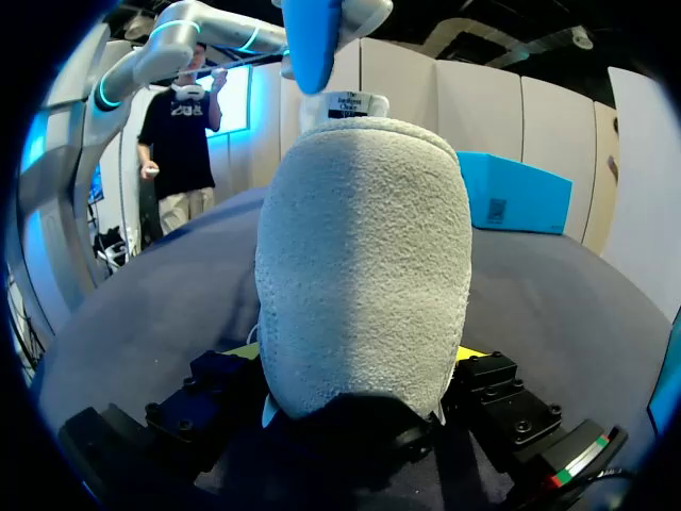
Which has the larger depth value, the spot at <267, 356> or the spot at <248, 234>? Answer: spot at <248, 234>
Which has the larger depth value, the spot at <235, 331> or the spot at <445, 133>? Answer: spot at <445, 133>
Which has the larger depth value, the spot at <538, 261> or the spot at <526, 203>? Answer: spot at <526, 203>
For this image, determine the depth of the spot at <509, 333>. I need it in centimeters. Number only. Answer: 14.2
